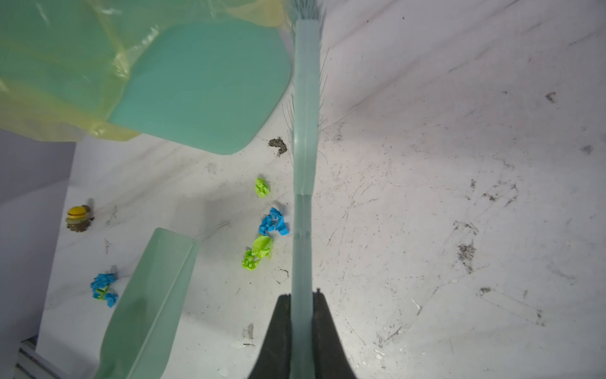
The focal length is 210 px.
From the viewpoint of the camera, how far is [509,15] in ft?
0.769

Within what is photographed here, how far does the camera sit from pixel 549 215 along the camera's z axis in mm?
204

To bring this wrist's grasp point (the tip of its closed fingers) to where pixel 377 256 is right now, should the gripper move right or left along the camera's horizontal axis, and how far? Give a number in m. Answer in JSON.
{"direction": "right", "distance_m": 0.093}

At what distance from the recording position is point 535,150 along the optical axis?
0.213 meters

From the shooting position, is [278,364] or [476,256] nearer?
[278,364]

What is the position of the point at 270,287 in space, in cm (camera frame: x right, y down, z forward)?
(-3.9, 13.3, 29.0)

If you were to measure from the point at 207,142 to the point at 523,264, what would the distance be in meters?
0.361

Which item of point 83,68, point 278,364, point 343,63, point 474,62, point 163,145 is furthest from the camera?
point 163,145

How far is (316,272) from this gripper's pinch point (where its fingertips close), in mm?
187

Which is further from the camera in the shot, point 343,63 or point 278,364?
point 343,63

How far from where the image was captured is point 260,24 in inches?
8.17

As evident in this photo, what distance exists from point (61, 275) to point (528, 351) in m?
0.767

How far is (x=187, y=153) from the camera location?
371mm

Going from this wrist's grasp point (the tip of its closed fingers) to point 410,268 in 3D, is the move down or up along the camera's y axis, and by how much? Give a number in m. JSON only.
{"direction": "down", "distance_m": 0.038}

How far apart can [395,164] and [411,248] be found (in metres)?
0.092

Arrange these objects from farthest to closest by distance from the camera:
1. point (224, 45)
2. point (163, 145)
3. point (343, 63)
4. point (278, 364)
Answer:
point (163, 145)
point (343, 63)
point (224, 45)
point (278, 364)

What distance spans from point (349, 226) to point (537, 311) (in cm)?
18.5

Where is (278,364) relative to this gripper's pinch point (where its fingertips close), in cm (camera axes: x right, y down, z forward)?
(-0.5, -0.3, -3.4)

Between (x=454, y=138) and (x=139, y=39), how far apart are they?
298 mm

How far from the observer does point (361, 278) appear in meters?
0.253

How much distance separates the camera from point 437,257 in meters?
0.230

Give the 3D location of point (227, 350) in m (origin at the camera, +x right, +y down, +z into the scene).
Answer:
(-0.102, 0.220, 0.300)

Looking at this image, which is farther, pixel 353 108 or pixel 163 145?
pixel 163 145

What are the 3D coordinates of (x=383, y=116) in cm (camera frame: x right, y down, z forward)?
(10.6, -7.9, 26.7)

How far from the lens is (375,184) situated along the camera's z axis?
0.260 m

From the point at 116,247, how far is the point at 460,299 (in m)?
0.547

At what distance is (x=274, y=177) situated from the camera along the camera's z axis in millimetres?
309
